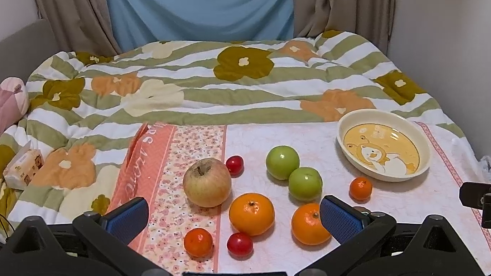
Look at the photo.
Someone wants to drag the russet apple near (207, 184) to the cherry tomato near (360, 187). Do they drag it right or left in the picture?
right
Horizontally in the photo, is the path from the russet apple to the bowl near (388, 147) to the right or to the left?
right
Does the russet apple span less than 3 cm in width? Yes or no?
no
